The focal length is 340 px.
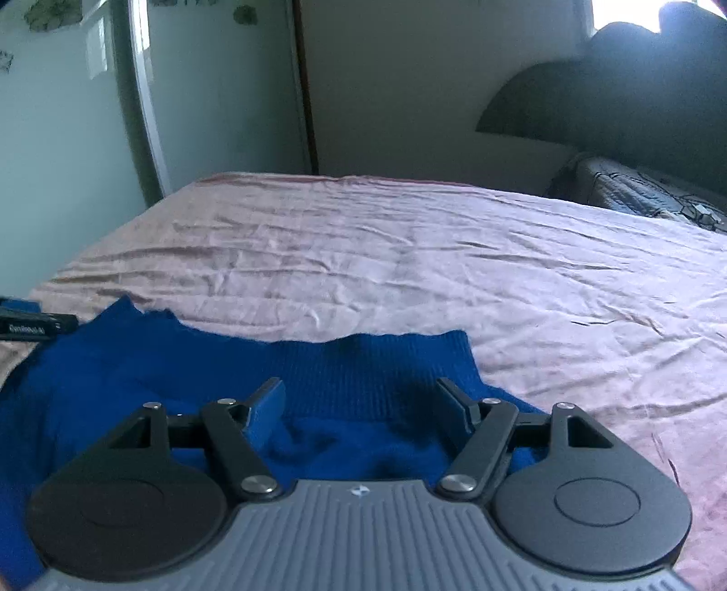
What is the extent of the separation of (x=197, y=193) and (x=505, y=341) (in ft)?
1.99

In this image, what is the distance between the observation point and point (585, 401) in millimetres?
175

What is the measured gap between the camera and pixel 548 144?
1.04m

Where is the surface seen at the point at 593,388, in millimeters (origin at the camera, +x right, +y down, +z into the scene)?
(153, 60, 182)

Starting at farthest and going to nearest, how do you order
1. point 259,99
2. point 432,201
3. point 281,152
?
point 281,152 > point 259,99 > point 432,201

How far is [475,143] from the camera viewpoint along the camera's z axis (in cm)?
116.6

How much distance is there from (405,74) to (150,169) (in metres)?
0.98

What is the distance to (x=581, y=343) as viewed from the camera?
217mm

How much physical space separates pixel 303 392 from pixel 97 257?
1.483 ft

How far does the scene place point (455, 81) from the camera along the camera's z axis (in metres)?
1.06

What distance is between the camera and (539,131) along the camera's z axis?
3.367ft

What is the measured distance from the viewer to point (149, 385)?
0.20 m

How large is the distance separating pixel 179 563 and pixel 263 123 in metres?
1.39

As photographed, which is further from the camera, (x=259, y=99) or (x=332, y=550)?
(x=259, y=99)

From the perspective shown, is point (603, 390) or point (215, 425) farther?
point (603, 390)

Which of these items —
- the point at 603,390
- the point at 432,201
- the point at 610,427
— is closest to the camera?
the point at 610,427

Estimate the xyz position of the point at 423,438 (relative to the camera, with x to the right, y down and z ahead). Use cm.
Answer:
(2.9, 6.8, 15.0)

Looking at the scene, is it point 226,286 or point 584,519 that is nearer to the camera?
point 584,519

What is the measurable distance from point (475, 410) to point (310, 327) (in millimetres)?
180

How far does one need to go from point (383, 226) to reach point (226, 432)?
347 millimetres

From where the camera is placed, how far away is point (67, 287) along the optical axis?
343 millimetres

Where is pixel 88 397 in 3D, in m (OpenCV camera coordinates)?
(-0.206, 0.075, 0.184)

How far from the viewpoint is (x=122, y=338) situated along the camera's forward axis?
24.7 centimetres
